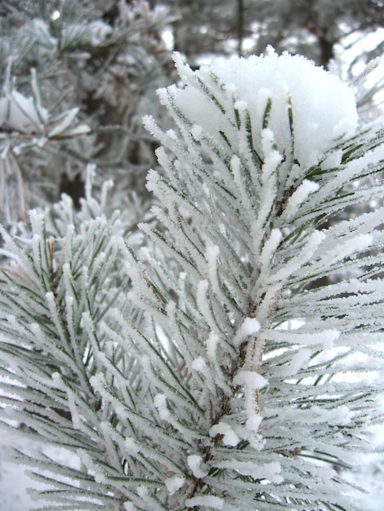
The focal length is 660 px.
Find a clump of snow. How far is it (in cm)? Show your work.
Pixel: (285, 94)
Edge pixels: (159, 91), (357, 117)
Size in pixels = √((357 − 159)² + (117 − 91)²) = 200 px
Actual size ≈ 7.0 cm
Distance = focal length × actual size / size in pixels = 660 × 7.0 / 200 = 23.1 cm
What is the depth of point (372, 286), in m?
0.235
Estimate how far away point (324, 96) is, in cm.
23.0
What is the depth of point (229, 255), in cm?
25.3
